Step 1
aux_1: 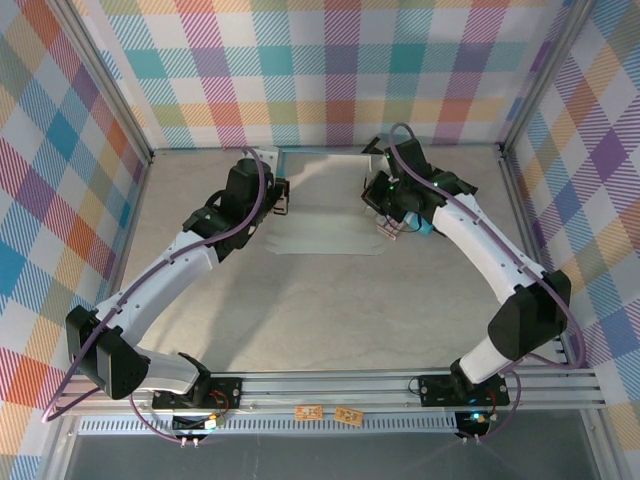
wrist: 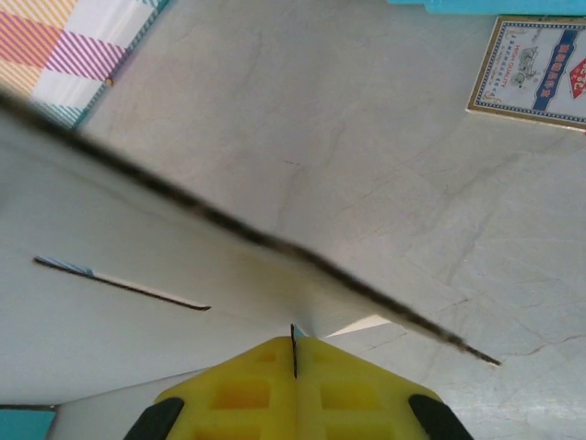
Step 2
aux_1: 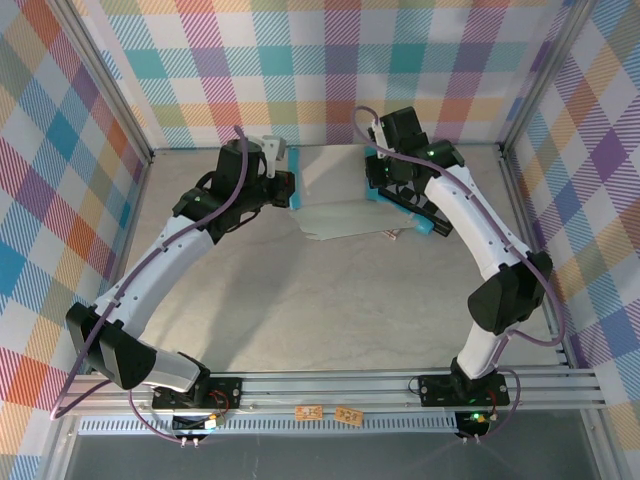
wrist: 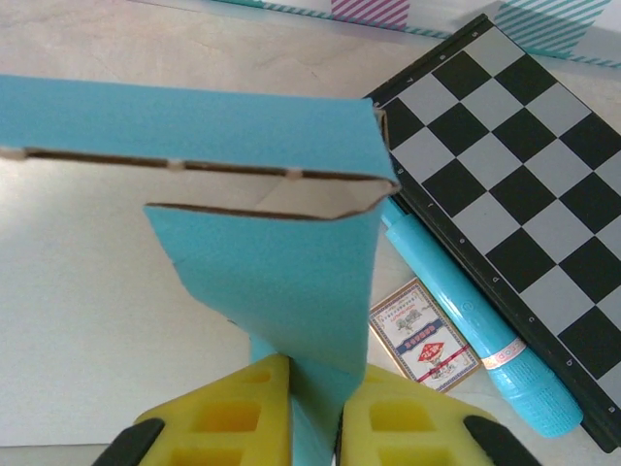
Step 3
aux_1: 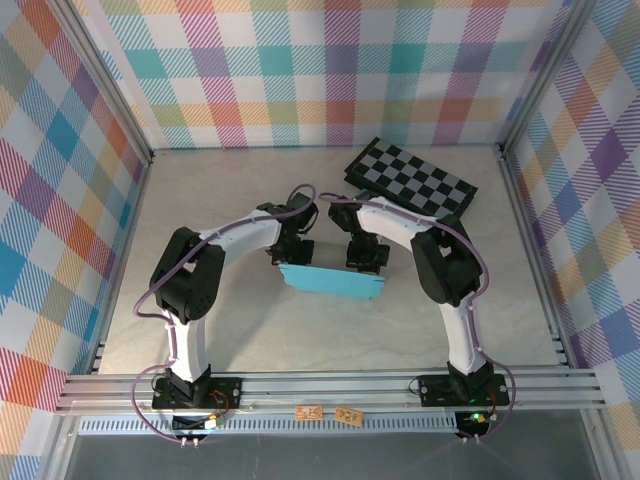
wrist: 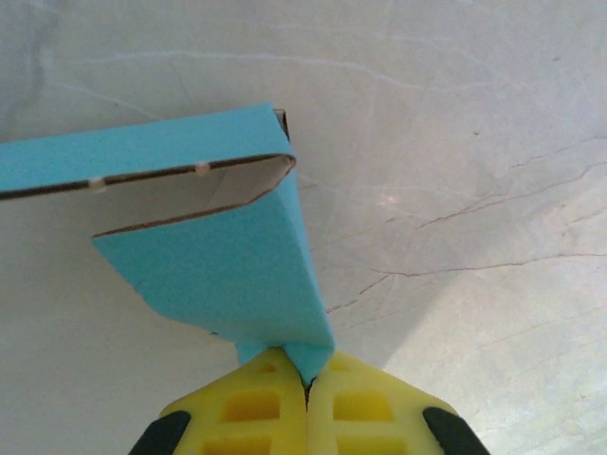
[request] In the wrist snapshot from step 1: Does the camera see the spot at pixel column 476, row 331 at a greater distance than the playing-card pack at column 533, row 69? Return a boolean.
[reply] True
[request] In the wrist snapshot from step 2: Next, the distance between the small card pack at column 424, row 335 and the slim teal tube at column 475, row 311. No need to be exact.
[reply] Just about 46 mm.
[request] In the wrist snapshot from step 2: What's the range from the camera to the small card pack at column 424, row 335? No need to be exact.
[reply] 322 mm or so.
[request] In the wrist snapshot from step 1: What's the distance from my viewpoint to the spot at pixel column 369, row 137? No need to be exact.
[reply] Its depth is about 312 mm.
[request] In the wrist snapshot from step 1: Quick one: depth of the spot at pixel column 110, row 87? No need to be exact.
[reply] Around 580 mm.
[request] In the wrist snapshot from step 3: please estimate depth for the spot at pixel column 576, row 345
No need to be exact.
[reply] I'd estimate 144 mm.
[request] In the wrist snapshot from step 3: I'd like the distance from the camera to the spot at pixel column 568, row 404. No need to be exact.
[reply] Estimated at 167 mm.
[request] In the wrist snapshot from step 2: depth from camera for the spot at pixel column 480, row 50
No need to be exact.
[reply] Close to 357 mm.
